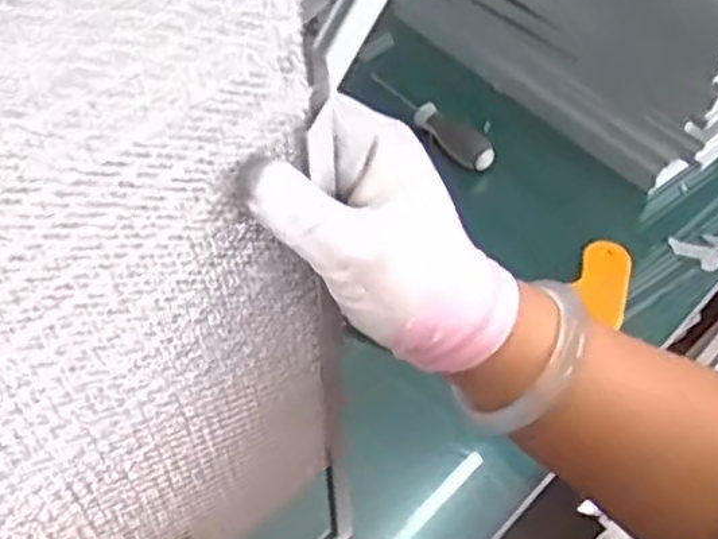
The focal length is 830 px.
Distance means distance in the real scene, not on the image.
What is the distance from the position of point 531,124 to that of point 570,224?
12.1 centimetres

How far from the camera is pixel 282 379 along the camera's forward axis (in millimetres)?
374

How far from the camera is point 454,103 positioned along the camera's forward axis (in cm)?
87.7

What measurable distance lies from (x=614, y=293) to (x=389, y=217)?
41.8 cm

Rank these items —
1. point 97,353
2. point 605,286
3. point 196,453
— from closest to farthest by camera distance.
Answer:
point 97,353 → point 196,453 → point 605,286

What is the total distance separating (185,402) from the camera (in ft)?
1.078

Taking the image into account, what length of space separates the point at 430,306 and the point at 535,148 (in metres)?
0.551

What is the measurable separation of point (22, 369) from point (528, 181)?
0.686 metres

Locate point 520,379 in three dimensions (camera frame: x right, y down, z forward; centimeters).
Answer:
(6.8, 4.6, 35.2)

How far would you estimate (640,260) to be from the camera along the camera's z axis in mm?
820

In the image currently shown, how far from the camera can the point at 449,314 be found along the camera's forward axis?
0.327 meters

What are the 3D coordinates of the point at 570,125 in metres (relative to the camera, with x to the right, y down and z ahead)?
(0.195, -0.132, 0.775)

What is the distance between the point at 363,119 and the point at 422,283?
67 mm

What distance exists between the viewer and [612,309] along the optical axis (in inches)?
26.90

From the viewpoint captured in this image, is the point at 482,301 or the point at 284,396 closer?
the point at 482,301

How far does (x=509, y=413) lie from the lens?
35.8cm

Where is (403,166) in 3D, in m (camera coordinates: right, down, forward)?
(0.017, -0.040, 0.323)

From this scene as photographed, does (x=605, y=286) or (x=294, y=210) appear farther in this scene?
(x=605, y=286)

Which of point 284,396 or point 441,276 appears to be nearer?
point 441,276

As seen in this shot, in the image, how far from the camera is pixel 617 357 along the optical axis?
0.385 m

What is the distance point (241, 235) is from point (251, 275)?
2.2 cm

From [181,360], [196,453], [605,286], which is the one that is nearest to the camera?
[181,360]

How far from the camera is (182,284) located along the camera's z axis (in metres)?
0.295
